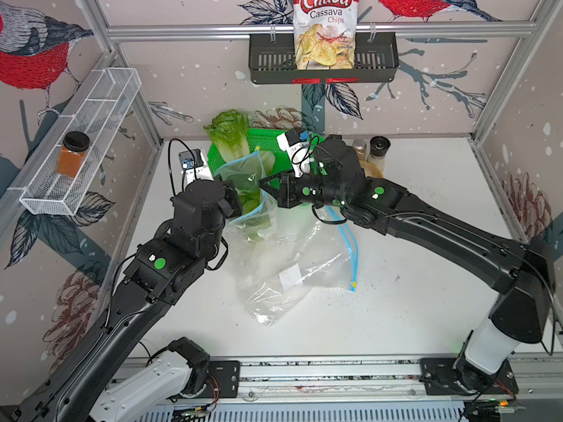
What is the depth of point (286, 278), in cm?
82.4
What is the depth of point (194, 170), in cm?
55.8
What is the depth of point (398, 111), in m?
1.222
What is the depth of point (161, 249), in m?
0.477
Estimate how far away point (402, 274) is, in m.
0.910
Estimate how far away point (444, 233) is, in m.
0.490
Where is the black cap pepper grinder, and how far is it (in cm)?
(380, 144), 105.4 cm
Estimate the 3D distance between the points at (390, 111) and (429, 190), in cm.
32.3
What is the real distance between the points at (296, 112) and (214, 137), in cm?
32.7
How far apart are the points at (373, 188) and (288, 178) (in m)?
0.152
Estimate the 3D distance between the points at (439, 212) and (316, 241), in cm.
45.7
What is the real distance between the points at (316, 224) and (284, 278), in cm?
17.3
